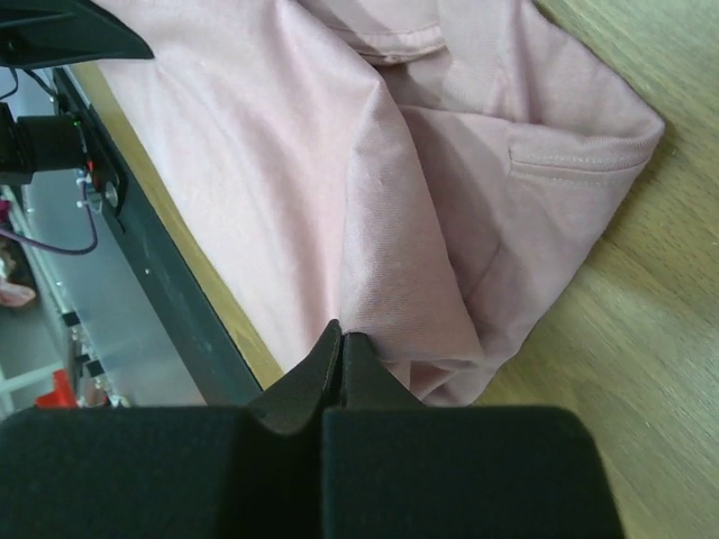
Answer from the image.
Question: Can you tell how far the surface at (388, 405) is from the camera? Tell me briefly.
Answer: The depth is 7.9 centimetres.

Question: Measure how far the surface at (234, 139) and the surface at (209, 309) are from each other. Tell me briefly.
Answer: My estimate is 23.4 centimetres.

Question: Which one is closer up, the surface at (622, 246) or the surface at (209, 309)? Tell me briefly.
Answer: The surface at (622, 246) is closer to the camera.

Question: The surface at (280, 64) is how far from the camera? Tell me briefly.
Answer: It's about 20.5 centimetres away.

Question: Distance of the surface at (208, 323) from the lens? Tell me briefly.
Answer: Roughly 44.1 centimetres from the viewpoint.

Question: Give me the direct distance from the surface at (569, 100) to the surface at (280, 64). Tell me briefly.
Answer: ~12.7 centimetres

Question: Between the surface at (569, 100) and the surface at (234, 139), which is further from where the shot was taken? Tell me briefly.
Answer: The surface at (234, 139) is deeper.

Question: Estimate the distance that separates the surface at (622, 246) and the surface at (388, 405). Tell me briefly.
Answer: About 12.7 centimetres apart.

